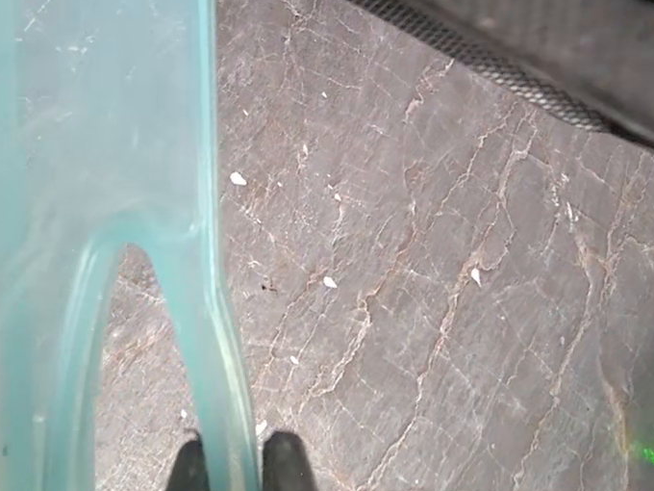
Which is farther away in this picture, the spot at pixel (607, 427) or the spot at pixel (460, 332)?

The spot at pixel (607, 427)

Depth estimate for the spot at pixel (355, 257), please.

28.4 cm

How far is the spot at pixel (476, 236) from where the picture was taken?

32.0 cm

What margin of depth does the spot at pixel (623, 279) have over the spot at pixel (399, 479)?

7.8 cm

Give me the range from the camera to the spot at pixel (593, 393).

35.8 cm

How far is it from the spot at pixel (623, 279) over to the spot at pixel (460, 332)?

11.4 cm

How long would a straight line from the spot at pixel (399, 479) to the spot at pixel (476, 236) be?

10.6 cm

